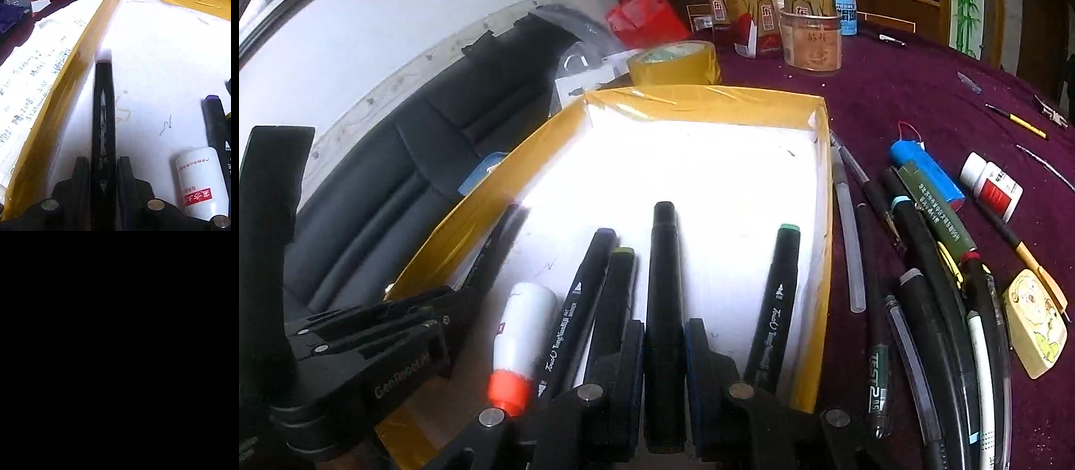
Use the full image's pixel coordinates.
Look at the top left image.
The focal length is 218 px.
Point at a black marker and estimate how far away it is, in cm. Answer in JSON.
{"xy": [104, 105], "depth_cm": 14.4}
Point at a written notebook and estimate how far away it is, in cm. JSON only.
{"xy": [14, 94], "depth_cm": 17.1}
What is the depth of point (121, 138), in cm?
14.6
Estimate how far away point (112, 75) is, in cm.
16.6
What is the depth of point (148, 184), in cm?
9.2
